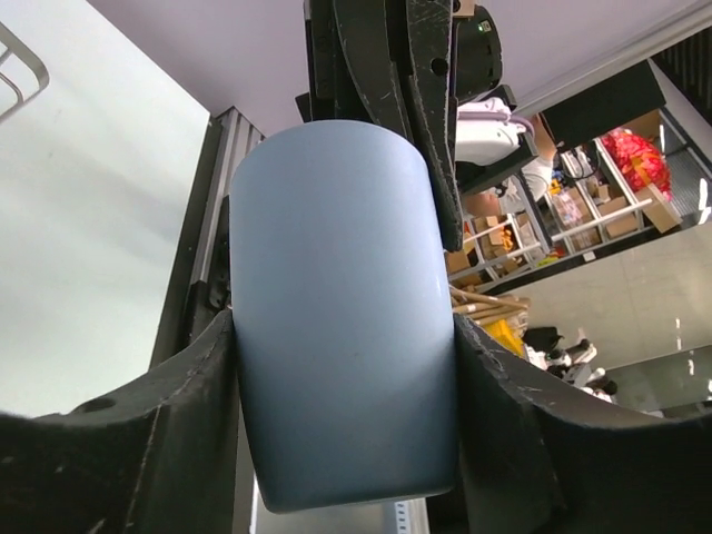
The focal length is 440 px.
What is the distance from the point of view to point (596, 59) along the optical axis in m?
0.739

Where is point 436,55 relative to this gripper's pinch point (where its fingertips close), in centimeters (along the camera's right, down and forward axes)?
(3.4, -10.9, 3.3)

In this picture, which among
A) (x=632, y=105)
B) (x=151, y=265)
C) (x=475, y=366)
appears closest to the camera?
(x=475, y=366)

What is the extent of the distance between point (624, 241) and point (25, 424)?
4486mm

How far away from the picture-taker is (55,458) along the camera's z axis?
0.049 metres

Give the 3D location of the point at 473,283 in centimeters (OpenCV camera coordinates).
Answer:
(111.9, 12.5, 428.0)

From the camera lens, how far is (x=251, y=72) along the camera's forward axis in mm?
740

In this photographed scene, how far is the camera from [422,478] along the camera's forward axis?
10.1 cm

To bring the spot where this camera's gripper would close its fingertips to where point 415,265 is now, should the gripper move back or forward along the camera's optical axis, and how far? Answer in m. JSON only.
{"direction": "back", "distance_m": 0.025}

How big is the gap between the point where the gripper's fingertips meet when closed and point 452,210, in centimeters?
5.3

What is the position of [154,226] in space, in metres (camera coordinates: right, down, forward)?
(-0.253, -0.054, 0.533)

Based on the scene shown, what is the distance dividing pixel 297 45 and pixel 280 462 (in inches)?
29.00

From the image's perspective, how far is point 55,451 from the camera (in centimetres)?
4.8

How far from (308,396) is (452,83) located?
0.168 m

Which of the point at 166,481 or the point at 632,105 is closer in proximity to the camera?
the point at 166,481

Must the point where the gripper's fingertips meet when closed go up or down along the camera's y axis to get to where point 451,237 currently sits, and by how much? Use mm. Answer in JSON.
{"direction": "up", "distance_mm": 30}

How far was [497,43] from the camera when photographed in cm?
27.3

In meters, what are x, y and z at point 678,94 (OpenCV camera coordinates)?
(2.689, -1.490, 3.635)

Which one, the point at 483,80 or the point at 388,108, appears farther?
the point at 483,80

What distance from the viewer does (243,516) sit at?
1.577ft

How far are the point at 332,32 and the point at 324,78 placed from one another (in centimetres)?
1.9

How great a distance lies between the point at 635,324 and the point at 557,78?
13.407 ft

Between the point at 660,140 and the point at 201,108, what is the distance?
13.804ft

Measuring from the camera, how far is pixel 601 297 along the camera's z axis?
406.3 cm

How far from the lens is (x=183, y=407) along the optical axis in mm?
77

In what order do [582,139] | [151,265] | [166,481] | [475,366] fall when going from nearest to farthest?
[166,481] → [475,366] → [151,265] → [582,139]

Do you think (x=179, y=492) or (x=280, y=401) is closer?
(x=179, y=492)
